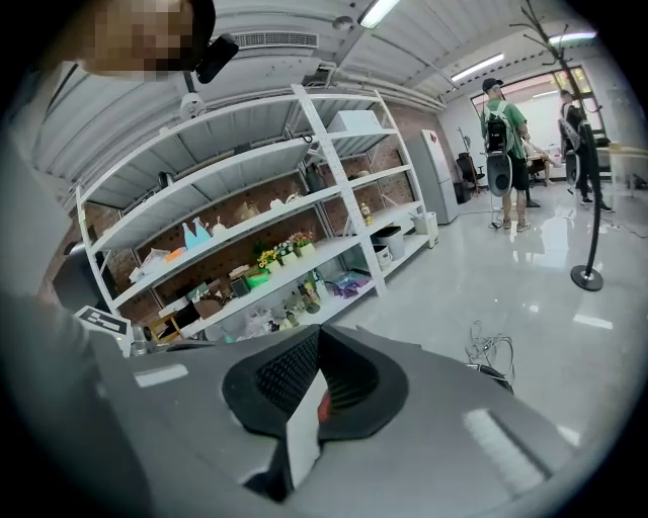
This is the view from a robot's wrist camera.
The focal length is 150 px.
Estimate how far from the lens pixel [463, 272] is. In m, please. Looks like 1.062 meters.
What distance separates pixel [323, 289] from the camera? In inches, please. It's roughly 49.1 inches from the lens.
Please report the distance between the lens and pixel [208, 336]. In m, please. 1.266 meters from the camera.
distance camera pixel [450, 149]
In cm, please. It's 315.9 centimeters away.
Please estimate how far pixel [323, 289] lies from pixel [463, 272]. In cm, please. My estimate is 123.5 centimeters.
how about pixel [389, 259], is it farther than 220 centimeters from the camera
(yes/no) No
